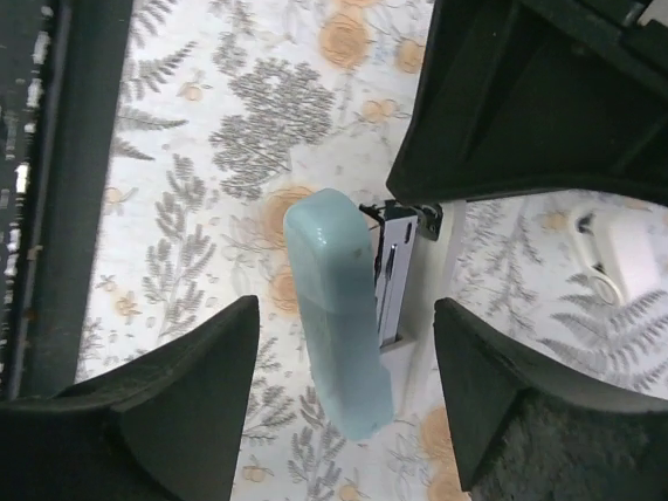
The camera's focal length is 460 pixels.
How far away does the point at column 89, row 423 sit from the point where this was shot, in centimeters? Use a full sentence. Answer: Looking through the camera, the point at column 89, row 423 is about 5.5 cm away.
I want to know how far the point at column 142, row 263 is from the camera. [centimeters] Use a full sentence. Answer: Seen from the camera, the point at column 142, row 263 lies at a depth of 26.8 cm.
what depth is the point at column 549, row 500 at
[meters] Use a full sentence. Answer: Looking through the camera, the point at column 549, row 500 is about 0.068 m away.
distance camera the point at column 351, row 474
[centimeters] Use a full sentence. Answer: The camera sees the point at column 351, row 474 at a depth of 29.5 cm.
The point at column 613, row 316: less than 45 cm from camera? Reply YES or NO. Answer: YES
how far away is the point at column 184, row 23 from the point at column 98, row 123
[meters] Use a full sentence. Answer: The real-world distance between the point at column 98, row 123 and the point at column 184, row 23 is approximately 0.073 m.
